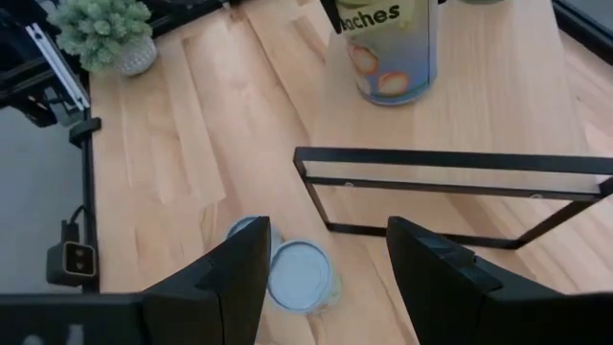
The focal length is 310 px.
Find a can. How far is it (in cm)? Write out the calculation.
Pixel: (305, 286)
Endpoints: (305, 241), (305, 313)
Size in pixels = 313 - 241 = 72 px
Actual size ≈ 6.3 cm
Depth = focal length · actual size / size in pixels = 310 · 6.3 / 72 = 27.1 cm
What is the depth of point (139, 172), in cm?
47.4
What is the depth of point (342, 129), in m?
0.26
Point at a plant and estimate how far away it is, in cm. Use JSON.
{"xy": [102, 25], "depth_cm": 47.5}
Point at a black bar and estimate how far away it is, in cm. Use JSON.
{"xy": [327, 181], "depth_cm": 24.7}
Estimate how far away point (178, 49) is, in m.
0.59
